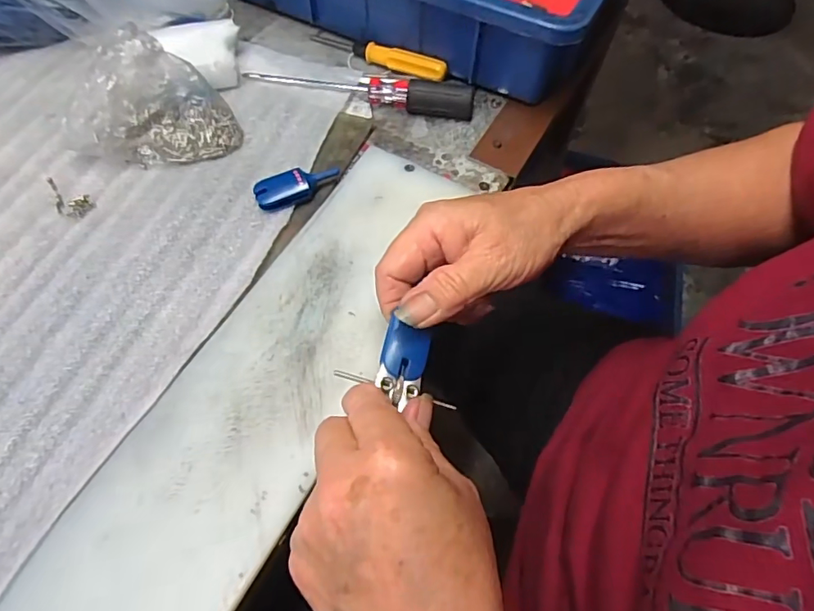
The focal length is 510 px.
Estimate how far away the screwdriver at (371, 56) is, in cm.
41.5
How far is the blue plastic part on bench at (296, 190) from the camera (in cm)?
34.1
